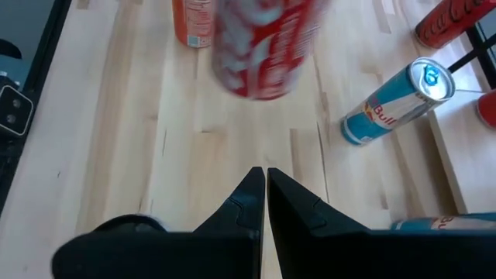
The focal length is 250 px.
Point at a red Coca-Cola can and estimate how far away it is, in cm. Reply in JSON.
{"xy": [486, 104], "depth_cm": 35.5}
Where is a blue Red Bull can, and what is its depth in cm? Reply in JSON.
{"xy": [419, 88], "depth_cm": 24.4}
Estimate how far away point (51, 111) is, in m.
0.30
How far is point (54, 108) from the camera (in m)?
0.30
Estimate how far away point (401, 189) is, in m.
0.35
